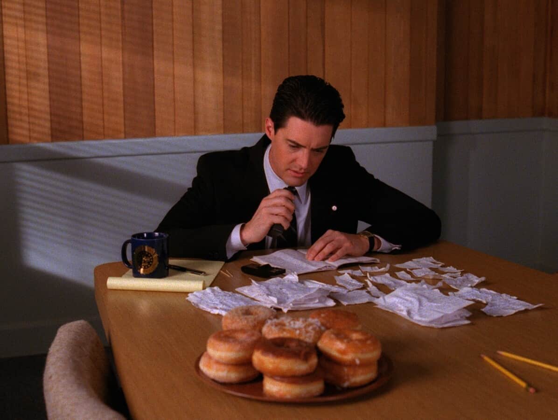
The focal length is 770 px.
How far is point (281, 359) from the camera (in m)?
1.210
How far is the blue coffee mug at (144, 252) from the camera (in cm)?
197.3
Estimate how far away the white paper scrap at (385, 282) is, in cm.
198.4
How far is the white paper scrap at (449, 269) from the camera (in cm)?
211.7
